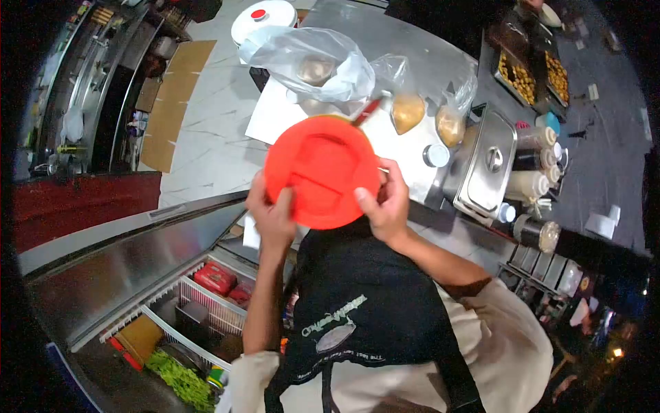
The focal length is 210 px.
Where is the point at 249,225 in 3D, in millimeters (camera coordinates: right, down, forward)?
(-169, 45, 378)

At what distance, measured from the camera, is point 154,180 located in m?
1.352

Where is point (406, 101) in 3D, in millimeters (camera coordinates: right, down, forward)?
(193, -285, 532)

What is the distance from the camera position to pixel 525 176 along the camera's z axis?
0.448m

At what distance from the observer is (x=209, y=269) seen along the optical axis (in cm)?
105.8

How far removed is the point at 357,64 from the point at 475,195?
45.9 centimetres

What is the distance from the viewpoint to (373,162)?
0.928 ft

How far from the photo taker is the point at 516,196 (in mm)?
551

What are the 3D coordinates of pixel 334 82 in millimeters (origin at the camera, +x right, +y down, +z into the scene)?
(-9, -285, 452)

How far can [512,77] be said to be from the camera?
1.823ft

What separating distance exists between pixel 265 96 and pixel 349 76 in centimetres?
32.2

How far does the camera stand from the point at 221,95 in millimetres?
1310

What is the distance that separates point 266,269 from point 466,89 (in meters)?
0.693

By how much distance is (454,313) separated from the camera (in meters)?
0.179

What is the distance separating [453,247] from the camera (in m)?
1.584

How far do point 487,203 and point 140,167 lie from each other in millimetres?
2394

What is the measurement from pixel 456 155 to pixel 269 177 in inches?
22.92
